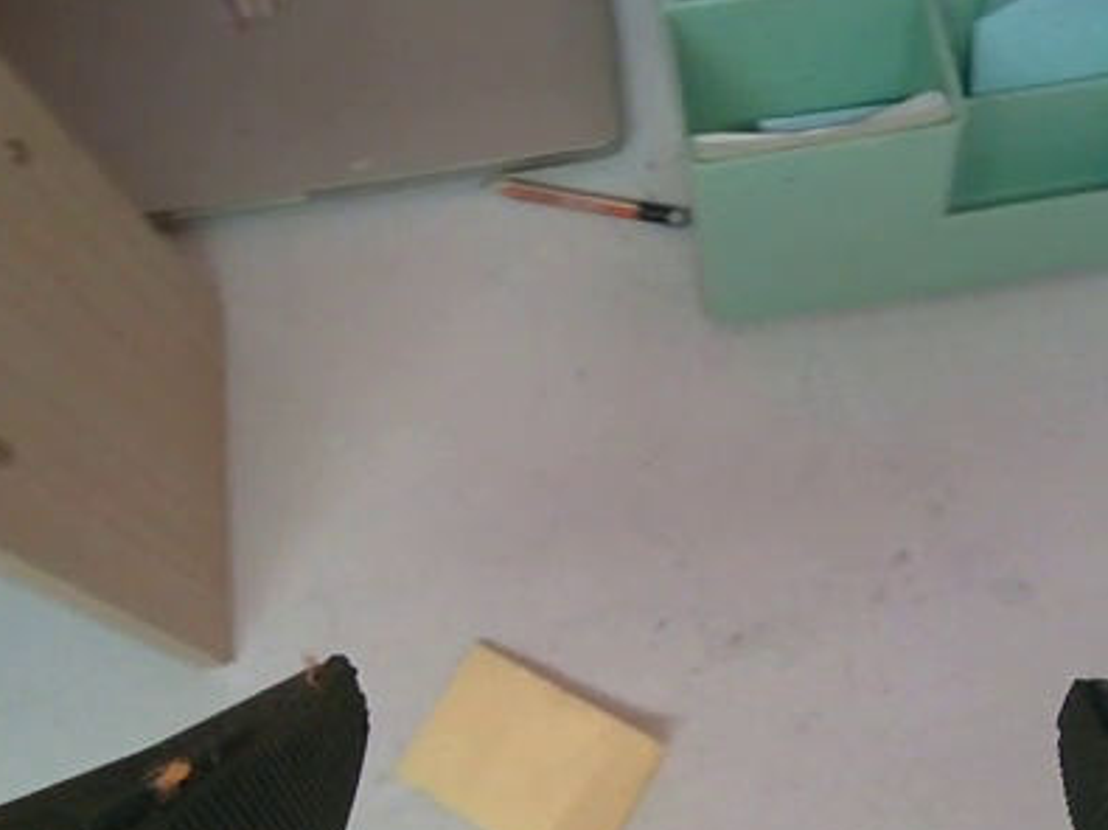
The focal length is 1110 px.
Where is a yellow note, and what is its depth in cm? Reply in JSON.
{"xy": [523, 758], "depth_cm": 35.8}
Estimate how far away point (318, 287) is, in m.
0.430
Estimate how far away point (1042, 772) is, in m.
0.351
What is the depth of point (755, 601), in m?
0.376
